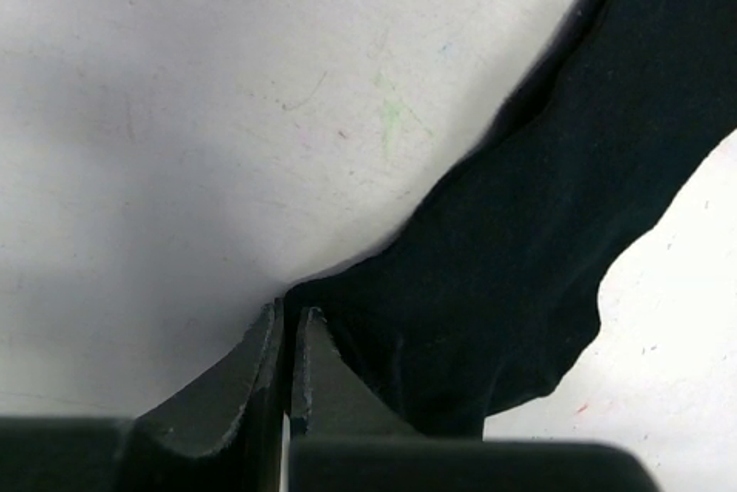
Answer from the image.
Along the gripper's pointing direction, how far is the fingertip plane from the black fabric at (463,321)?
~1.6 cm

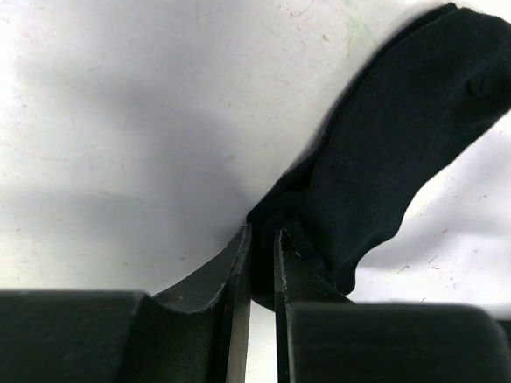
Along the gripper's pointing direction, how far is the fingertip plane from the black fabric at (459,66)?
~5.9 cm

